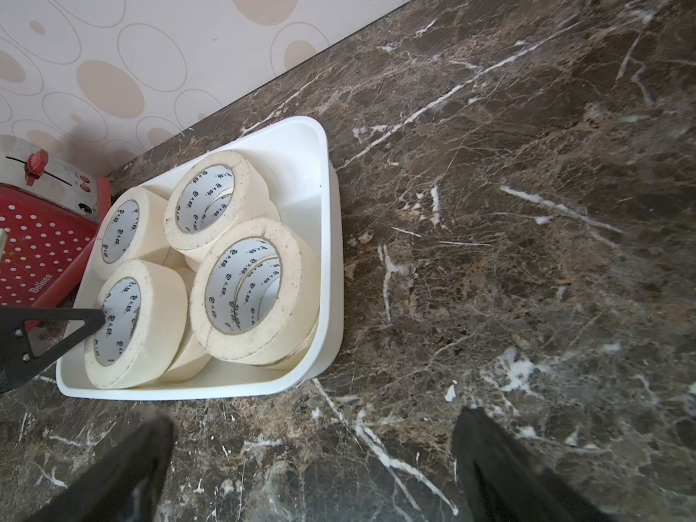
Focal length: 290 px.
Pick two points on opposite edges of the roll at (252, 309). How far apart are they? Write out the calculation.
Physical size ≈ 11.1 cm
Edge pixels: (243, 363), (269, 219)
Size in the image = √((269 − 243)² + (363 − 219)²) = 146 px
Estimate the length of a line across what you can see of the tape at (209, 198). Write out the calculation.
Physical size ≈ 11.8 cm
Edge pixels: (166, 236), (256, 171)
Size in the image = √((256 − 166)² + (236 − 171)²) = 111 px
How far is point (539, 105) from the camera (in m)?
0.265
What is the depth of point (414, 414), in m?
0.224
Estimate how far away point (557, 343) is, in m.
0.201
